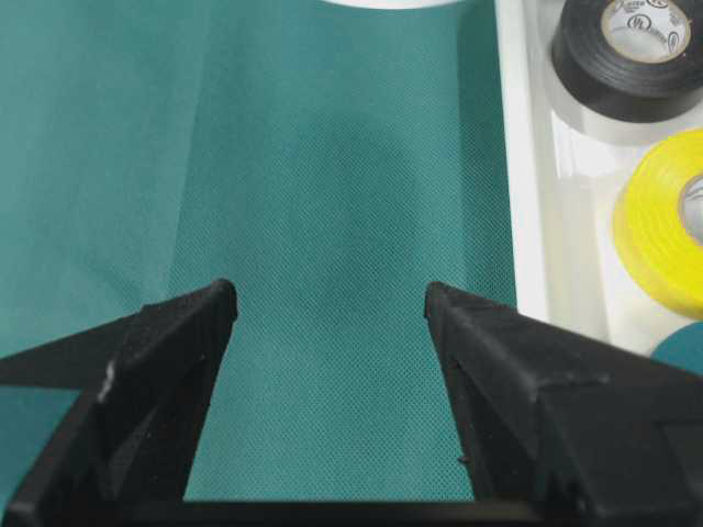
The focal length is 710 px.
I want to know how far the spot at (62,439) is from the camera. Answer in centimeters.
7.9

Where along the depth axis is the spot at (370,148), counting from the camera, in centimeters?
30.8

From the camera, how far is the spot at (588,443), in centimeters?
8.0

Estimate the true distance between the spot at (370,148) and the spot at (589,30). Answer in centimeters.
10.4

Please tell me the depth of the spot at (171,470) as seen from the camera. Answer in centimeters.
11.9

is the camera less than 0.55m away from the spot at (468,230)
yes

